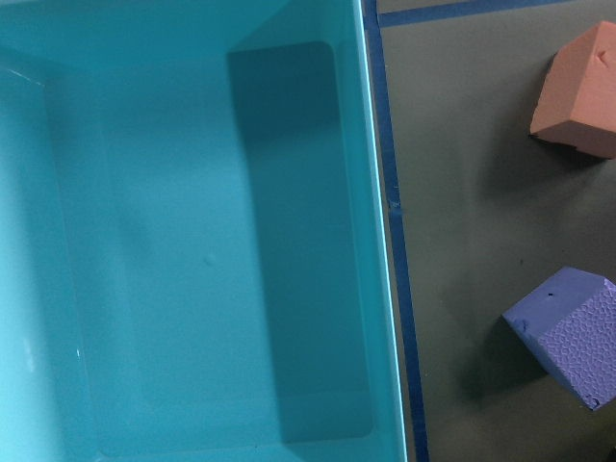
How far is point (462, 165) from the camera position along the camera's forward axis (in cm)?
33.0

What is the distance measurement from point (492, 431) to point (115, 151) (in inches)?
14.18

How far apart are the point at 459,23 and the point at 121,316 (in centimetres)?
33.5

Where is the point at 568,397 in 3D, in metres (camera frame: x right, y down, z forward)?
(0.199, 0.125, 0.341)

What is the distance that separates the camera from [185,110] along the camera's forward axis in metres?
0.335

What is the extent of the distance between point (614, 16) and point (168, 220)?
1.172 ft

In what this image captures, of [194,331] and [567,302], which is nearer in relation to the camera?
[567,302]

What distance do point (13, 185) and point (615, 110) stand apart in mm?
389

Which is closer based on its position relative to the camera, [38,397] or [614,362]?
[614,362]

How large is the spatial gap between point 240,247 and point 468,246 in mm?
172

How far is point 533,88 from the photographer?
32.3 cm

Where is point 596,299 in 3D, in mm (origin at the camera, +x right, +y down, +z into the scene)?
(179, 41, 277)

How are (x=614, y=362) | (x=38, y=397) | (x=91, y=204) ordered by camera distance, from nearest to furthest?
(x=614, y=362)
(x=38, y=397)
(x=91, y=204)

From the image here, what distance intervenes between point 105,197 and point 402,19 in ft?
0.848

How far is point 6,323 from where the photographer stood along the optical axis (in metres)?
0.291

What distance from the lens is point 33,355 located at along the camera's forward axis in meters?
0.309

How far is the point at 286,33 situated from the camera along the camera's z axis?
0.310m

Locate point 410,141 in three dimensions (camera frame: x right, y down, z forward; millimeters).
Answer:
(75, -68, 331)

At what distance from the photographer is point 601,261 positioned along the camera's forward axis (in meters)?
0.332

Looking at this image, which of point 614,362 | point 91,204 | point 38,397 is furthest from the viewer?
point 91,204

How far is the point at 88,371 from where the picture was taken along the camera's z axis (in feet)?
1.164

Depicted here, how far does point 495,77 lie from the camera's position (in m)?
0.324

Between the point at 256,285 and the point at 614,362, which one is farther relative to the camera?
the point at 256,285
